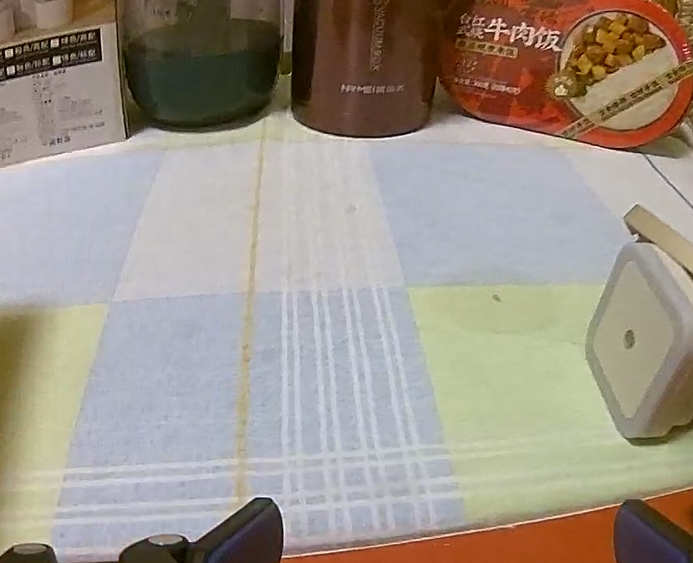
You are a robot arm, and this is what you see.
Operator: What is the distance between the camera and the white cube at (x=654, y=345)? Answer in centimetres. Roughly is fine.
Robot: About 21 cm.
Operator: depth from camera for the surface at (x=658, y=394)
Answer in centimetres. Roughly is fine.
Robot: It's 21 cm away.
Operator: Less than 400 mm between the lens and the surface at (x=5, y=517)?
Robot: yep
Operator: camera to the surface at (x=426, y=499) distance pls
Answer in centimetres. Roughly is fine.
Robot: Roughly 21 cm from the viewpoint.
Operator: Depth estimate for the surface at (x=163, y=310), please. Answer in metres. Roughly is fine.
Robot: Approximately 0.29 m.
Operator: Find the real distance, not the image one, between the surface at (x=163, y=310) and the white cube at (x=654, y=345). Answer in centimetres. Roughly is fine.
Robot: roughly 21 cm
